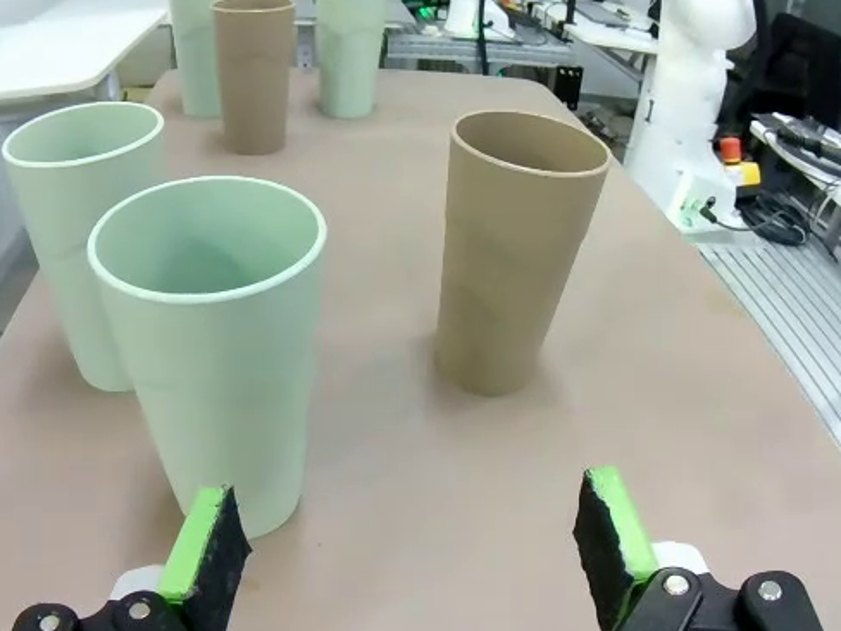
Q1. If a banner gradually covered the image from the bottom up, which of the brown cup at <254, 28> or the mint green cup at <204, 261> would be hidden first?
A1. the mint green cup

Q2. Using pixel coordinates with the origin at the top-left corner, does the brown cup at <254, 28> have a larger x value than the tan cup at <526, 173>?
A2. no

Q3. Which object has less sideways clearance from the picture's right border, the tan cup at <526, 173> or the mint green cup at <204, 261>?
A3. the tan cup

Q4. One statement says the mint green cup at <204, 261> is right of the image centre; another says it is left. Which should be accepted, the second or the first?
A4. the second

Q5. Is less or more of the brown cup at <254, 28> found on the photo's left half than on its right half?
A5. more

